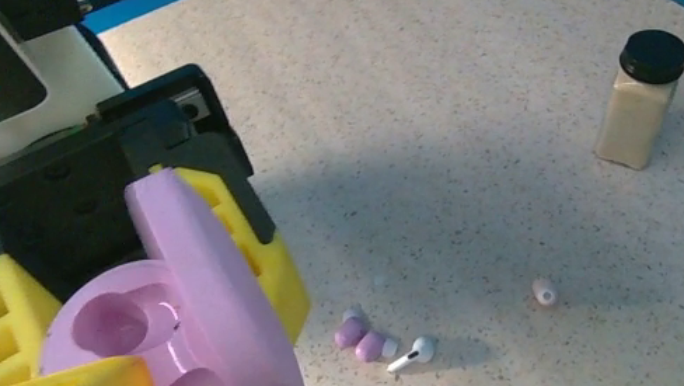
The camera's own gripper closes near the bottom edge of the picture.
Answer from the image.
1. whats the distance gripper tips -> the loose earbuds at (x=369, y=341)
~279 millimetres
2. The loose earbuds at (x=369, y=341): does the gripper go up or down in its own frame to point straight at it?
down
